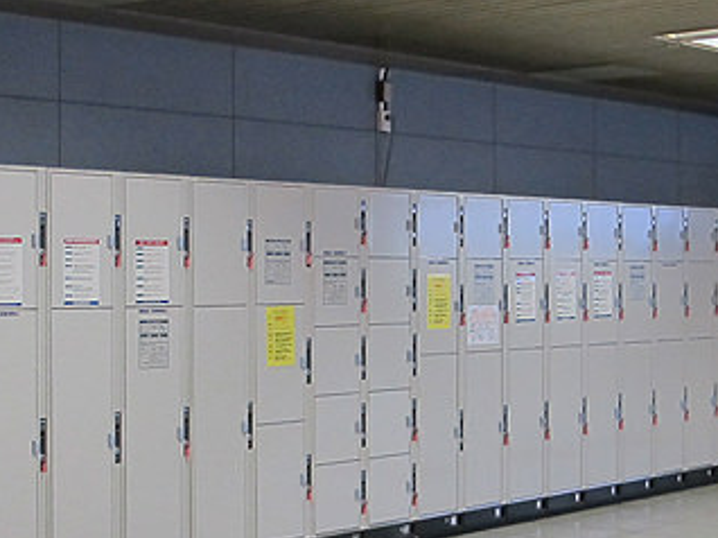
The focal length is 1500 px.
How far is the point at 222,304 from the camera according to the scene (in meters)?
8.16

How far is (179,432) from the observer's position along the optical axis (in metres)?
7.89

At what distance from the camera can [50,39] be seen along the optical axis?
823cm

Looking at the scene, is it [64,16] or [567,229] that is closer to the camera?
[64,16]

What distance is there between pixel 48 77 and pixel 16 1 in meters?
0.46

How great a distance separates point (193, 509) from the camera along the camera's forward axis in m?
7.96

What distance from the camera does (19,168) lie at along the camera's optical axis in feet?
23.3

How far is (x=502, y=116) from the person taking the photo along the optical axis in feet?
37.6

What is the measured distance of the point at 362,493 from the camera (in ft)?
29.6

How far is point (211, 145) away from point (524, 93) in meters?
3.37

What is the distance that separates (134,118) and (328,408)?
2035mm

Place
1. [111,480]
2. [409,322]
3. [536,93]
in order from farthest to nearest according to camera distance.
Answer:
[536,93], [409,322], [111,480]

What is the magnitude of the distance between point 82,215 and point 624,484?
5.57 m

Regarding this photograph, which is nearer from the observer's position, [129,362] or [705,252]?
[129,362]

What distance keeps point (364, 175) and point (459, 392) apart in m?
1.61

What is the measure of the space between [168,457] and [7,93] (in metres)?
2.13

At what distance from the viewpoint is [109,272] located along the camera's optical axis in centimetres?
752

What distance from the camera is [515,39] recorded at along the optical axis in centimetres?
998

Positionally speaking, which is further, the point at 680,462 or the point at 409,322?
the point at 680,462

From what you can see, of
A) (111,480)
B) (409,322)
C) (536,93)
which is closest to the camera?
(111,480)

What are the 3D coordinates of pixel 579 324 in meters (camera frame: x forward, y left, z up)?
(10.96, -1.58, -0.40)

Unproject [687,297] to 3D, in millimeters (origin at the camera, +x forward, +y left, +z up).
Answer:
(12236, -2608, -229)

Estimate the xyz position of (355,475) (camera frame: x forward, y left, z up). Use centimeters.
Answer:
(899, 2, -124)
